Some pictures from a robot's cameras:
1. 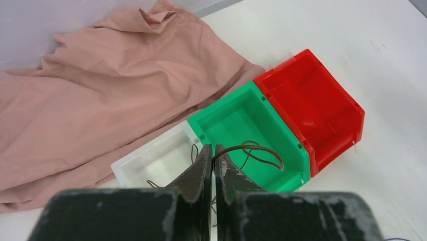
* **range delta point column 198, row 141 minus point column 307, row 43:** -6.3 inches
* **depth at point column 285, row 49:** 18.1 inches
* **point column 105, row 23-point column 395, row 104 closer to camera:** point column 105, row 23
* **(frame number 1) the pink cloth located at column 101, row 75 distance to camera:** 15.0 inches
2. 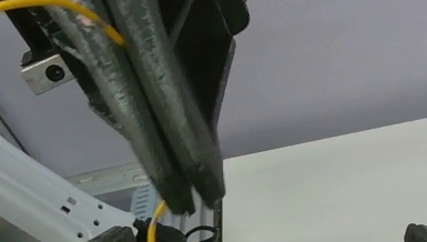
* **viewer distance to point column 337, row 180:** 25.6 inches
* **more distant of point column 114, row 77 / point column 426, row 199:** point column 426, row 199
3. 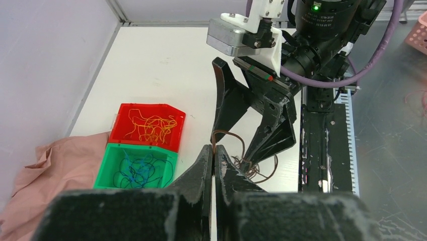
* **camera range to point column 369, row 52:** 25.9 inches
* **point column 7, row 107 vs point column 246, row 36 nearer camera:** point column 246, row 36
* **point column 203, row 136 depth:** 24.5 inches
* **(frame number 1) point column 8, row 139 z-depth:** 12.7 inches
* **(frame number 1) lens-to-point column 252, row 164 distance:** 14.9 inches
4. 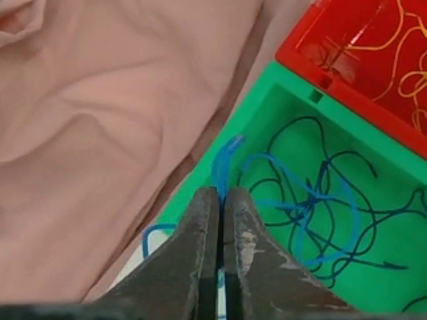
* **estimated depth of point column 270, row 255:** 3.8 inches
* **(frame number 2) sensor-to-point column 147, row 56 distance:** 4.2 inches
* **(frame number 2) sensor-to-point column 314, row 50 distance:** 27.1 inches
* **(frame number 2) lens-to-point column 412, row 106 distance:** 29.0 inches
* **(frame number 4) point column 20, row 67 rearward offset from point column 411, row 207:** 3.5 inches
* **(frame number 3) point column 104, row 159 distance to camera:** 21.8 inches
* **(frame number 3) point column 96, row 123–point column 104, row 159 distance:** 7.9 inches
